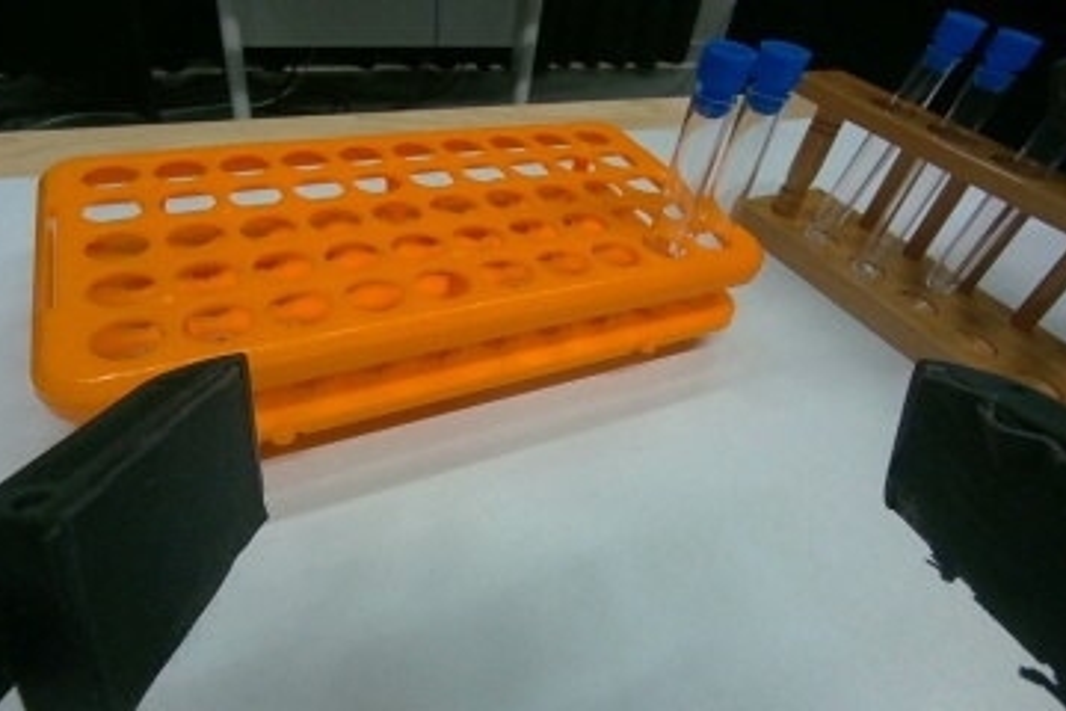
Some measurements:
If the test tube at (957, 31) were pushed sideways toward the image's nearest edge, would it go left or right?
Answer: right
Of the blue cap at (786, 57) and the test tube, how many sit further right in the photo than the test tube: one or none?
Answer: none
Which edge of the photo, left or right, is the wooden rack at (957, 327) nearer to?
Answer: right
